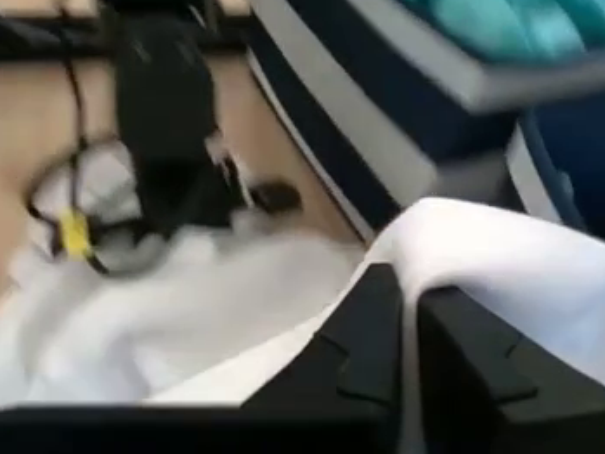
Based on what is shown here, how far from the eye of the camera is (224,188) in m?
0.386

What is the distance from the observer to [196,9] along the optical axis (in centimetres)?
38.2

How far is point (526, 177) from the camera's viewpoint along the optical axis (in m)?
0.287

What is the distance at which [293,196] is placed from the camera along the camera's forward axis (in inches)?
18.21

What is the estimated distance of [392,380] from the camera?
6.4 cm

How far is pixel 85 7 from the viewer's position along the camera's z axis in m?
0.701

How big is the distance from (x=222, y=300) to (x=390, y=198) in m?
0.168

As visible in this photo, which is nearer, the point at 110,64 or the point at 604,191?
the point at 604,191

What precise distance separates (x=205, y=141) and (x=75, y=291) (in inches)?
5.64

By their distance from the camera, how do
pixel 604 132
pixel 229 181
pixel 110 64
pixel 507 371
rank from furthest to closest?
pixel 110 64
pixel 229 181
pixel 604 132
pixel 507 371

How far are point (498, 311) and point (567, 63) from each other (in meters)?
0.303

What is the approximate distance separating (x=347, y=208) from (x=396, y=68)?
0.614ft

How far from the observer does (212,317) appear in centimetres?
37.3

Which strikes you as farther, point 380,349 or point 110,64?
point 110,64

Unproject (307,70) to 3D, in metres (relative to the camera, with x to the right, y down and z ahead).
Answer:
(0.006, -0.147, 0.521)

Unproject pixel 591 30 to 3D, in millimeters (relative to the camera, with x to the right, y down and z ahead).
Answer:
(218, -148, 397)

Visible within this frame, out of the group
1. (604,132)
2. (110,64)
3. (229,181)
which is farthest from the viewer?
(110,64)

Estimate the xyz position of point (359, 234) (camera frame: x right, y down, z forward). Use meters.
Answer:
(0.057, 0.007, 0.550)

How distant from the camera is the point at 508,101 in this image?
0.344 meters

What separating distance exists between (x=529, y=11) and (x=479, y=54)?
0.103m

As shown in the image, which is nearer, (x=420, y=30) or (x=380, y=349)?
(x=380, y=349)

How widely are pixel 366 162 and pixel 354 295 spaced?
39.8 centimetres

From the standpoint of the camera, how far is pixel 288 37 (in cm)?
53.8
